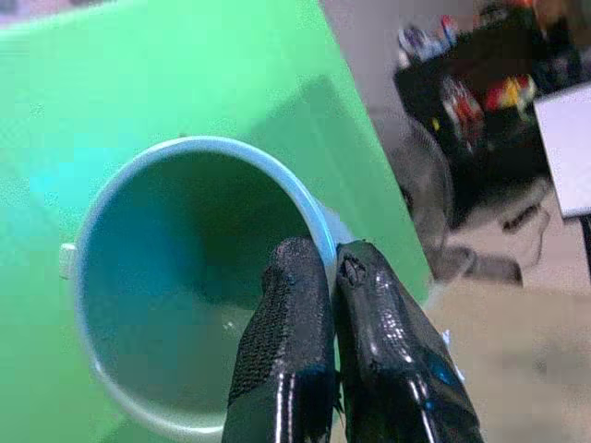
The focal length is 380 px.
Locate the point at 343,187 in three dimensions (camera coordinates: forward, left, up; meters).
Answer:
(0.461, -0.054, 0.040)

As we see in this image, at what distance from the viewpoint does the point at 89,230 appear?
102 mm

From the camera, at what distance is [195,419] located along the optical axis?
0.10 m

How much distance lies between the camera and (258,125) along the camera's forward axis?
0.41 metres

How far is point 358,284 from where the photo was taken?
0.07 m

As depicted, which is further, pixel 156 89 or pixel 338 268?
pixel 156 89

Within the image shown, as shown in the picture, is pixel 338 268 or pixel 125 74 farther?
pixel 125 74

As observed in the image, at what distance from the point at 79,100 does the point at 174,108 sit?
0.260 ft

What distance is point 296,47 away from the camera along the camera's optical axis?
0.44 meters

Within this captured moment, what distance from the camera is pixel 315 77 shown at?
45.3 centimetres

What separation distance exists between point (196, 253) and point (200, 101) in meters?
0.26

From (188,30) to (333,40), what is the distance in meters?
0.19

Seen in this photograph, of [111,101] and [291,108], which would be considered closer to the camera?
[111,101]

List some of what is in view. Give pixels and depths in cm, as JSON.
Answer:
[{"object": "mug", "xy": [175, 285], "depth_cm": 14.7}]

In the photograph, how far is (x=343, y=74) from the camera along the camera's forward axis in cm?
48.0

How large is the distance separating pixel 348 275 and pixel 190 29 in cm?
37.4

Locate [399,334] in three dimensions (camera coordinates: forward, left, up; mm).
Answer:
(60, -16, -18)

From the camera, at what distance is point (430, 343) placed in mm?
62
